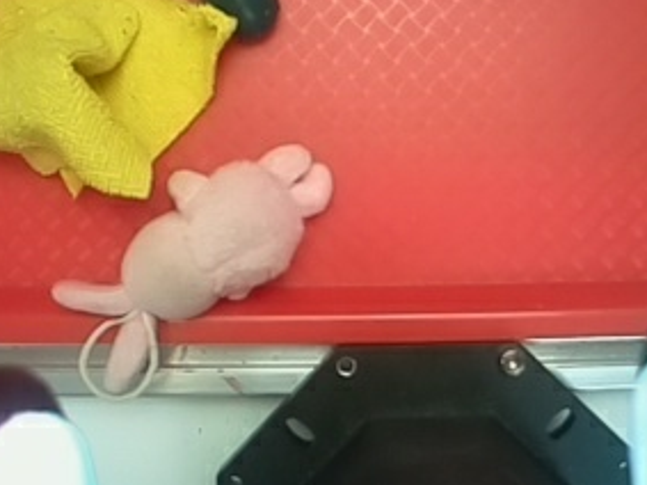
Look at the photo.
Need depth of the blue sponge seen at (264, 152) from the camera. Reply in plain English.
This photo doesn't show any blue sponge.

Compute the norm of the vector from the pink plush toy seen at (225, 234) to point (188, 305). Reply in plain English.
Close to 3.0 centimetres.

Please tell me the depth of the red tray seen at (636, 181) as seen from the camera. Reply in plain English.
I'd say 28.4 centimetres.

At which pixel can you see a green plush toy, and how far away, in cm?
I can't see the green plush toy here.

